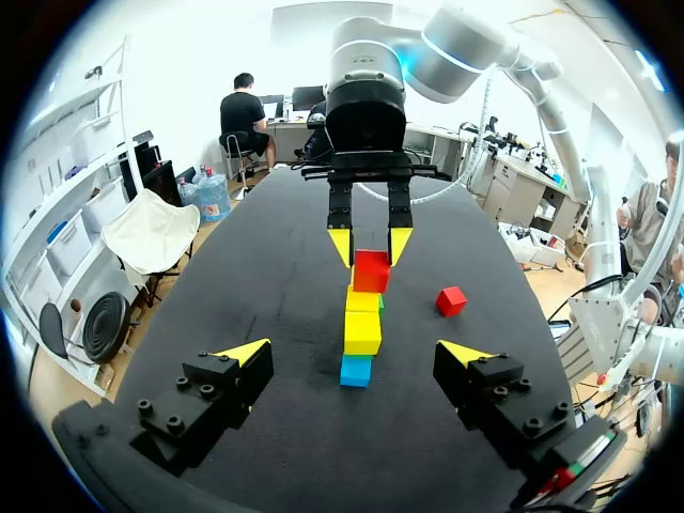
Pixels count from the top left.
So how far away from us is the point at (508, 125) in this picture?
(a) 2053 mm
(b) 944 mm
a
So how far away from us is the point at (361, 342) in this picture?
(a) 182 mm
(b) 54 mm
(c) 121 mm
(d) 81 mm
a
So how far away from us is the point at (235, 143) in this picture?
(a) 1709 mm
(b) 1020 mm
a
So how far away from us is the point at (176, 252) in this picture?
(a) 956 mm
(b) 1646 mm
a
